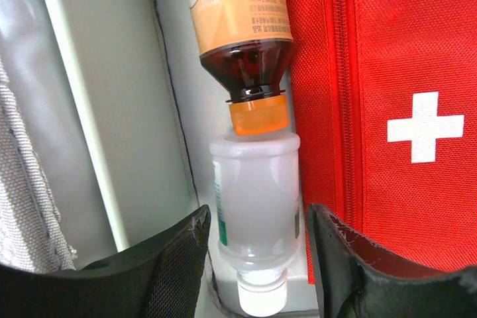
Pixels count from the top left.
**Does the direction the gripper faces take it within 0.048 m of the bottle at [254, 159]? Reply YES or NO.**
YES

**Let me know the depth of the bottle at [254, 159]. Answer in metres.**
0.124 m

